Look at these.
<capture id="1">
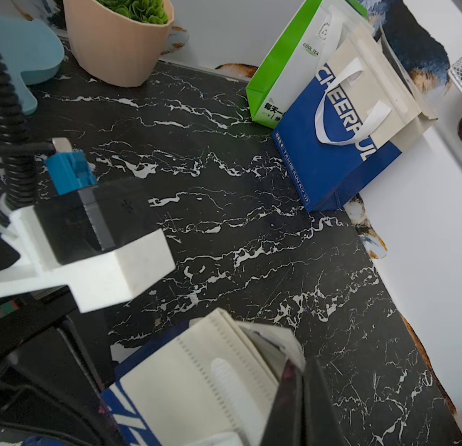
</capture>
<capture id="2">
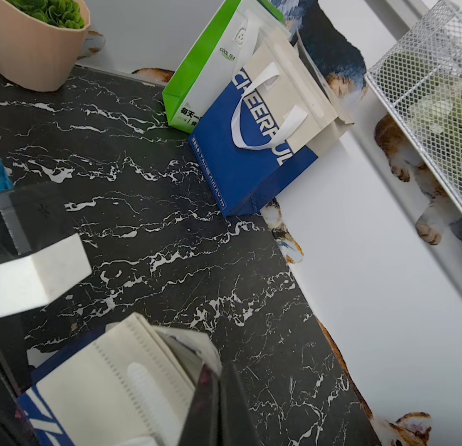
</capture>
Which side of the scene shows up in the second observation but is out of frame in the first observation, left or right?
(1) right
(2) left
1
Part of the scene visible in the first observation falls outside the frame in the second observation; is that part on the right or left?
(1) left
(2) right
1
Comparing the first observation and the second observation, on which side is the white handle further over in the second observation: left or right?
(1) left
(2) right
1
